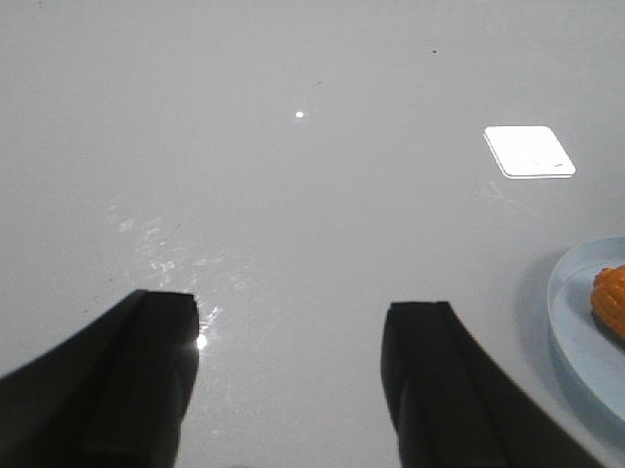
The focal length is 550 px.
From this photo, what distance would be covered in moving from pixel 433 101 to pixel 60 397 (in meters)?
0.587

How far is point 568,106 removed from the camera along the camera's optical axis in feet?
2.030

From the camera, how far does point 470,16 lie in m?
0.755

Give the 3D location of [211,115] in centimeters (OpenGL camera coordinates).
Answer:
(-10.6, 12.4, -56.9)

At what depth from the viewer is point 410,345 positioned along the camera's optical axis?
10.0cm

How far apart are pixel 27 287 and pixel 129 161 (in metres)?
0.154

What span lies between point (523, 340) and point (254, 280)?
0.671ft

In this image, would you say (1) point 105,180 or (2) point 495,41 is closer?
(1) point 105,180

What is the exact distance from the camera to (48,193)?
47.7 cm

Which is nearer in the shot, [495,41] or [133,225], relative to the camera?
[133,225]

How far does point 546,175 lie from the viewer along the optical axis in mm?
537

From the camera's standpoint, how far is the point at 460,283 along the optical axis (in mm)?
442

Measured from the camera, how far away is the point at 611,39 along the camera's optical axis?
73.4cm

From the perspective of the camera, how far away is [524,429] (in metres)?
0.080

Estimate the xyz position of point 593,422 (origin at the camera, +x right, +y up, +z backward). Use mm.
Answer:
(183, -123, -371)

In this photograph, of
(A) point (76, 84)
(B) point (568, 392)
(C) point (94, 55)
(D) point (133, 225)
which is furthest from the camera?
(C) point (94, 55)

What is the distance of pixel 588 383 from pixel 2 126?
0.554m

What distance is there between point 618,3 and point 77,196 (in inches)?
31.54

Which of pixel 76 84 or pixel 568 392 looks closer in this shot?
pixel 568 392

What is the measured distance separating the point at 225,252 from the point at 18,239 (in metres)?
0.167

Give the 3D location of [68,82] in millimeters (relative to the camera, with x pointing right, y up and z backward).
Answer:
(-267, 166, -591)

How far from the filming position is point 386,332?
11.2cm

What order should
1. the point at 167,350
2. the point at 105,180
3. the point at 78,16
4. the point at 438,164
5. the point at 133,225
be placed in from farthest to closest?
the point at 78,16 > the point at 438,164 > the point at 105,180 > the point at 133,225 > the point at 167,350
